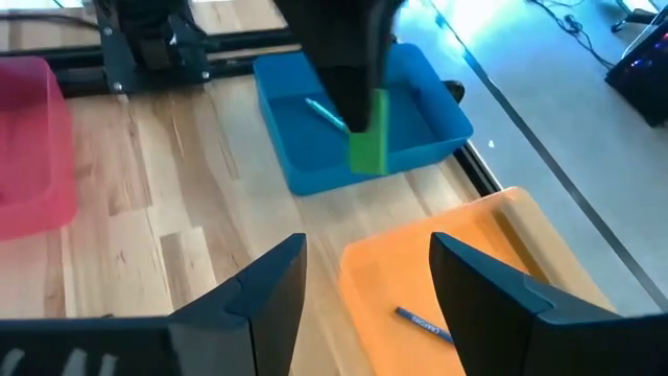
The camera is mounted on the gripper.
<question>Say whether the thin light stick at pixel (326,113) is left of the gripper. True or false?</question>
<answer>True</answer>
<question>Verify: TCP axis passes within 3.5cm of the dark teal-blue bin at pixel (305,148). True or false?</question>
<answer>False</answer>
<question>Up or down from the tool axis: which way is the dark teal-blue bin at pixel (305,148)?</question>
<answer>Down</answer>
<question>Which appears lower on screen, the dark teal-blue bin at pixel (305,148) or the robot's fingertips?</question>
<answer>The robot's fingertips</answer>
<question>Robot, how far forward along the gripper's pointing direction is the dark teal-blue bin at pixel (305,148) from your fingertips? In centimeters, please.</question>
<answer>35.5cm</answer>
